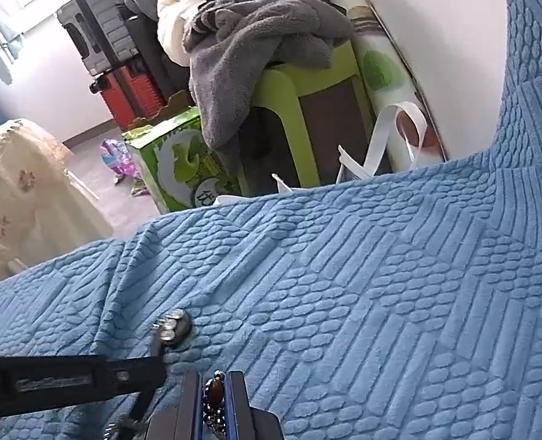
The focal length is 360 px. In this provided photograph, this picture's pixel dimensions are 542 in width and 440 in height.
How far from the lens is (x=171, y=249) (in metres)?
0.30

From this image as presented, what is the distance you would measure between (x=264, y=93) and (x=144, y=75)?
109.0cm

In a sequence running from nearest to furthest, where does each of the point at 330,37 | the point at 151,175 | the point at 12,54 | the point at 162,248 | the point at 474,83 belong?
the point at 162,248 → the point at 474,83 → the point at 330,37 → the point at 151,175 → the point at 12,54

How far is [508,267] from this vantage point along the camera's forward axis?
218 mm

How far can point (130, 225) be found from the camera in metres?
1.17

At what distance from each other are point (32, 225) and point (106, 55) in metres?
1.02

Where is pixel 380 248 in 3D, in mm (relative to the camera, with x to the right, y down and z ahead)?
(82, 18, 256)

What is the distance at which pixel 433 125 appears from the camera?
0.60m

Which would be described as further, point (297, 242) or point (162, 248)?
point (162, 248)

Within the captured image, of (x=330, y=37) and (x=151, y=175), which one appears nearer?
(x=330, y=37)

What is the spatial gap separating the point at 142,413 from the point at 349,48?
2.212 feet

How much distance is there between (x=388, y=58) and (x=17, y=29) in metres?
1.81

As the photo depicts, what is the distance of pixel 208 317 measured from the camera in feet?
0.78

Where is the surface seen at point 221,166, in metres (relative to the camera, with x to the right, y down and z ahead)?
(-0.116, -0.133, 0.860)

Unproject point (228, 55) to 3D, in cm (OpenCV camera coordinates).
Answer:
(-5.7, -27.1, 53.9)

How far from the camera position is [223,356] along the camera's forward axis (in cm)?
21.0

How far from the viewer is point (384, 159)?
57.2 cm

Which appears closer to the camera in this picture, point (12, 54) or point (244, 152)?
point (244, 152)

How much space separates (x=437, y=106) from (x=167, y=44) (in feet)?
2.88

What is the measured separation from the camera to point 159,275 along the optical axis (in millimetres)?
281

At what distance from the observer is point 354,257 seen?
0.840 ft

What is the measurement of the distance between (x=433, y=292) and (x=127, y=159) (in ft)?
4.34

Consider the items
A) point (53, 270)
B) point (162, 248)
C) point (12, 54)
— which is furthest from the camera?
point (12, 54)
